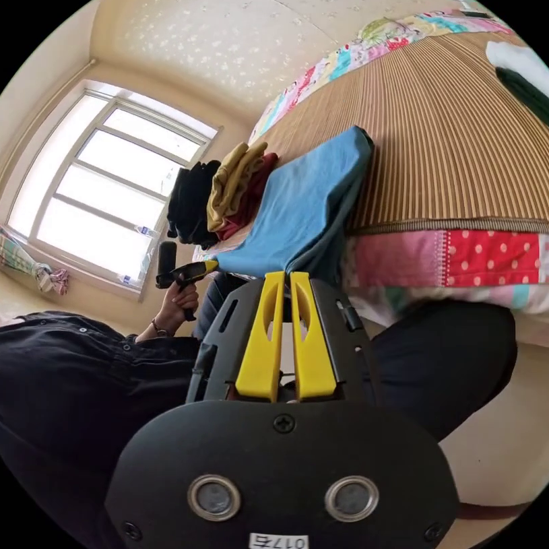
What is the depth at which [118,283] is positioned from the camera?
1.419m

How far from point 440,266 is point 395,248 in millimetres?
56

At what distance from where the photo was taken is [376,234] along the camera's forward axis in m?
0.207

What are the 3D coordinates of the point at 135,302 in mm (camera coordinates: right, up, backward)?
(-1308, -257, -1476)

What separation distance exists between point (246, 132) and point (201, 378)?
7.920ft

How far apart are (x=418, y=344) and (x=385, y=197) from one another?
7.16 inches

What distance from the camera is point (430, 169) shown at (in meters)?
0.161

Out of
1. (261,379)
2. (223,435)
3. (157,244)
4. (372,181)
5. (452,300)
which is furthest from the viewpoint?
(157,244)

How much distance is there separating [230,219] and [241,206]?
53 mm

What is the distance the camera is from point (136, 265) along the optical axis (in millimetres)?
1518

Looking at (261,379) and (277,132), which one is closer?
(261,379)

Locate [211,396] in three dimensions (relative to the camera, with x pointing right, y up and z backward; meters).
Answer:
(-0.022, -0.042, -0.055)

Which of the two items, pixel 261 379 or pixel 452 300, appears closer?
pixel 261 379

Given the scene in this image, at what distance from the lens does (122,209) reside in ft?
4.765

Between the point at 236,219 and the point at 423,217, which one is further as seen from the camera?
the point at 236,219

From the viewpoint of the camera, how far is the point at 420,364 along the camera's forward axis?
12.9cm

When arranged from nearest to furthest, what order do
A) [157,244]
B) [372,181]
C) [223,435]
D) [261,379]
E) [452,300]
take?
[223,435] → [261,379] → [452,300] → [372,181] → [157,244]

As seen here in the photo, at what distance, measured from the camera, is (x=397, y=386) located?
0.132 metres

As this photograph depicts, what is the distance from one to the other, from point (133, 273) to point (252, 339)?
1.956m

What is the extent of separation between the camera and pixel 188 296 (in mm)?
431

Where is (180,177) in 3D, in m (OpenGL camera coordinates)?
(-0.413, 0.421, -0.702)

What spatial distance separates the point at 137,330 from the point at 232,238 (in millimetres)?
1586

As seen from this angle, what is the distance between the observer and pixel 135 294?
4.815 ft
